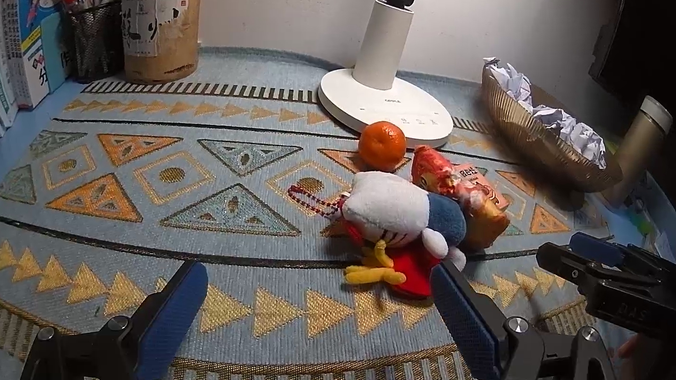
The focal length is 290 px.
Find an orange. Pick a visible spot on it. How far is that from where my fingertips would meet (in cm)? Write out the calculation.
Where the fingertips would meet: pixel (315, 257), depth ≈ 13.1 cm
Orange: pixel (380, 142), depth ≈ 21.9 cm
Ahead = object depth - fingertip depth = 21.9 - 13.1 = 8.8 cm
Right of the fingertips ≈ 5.0 cm
Down from the fingertips ≈ -6.5 cm
Total distance = sqrt(ahead^2 + right^2 + down^2) = sqrt(8.8^2 + 5.0^2 + (-6.5)^2) = 12.0 cm
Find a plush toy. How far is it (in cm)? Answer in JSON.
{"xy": [404, 227], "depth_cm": 15.3}
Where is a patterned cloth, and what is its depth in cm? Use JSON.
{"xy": [299, 373], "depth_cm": 11.5}
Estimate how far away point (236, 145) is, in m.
0.23
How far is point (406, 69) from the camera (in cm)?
39.5
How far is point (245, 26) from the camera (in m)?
0.34
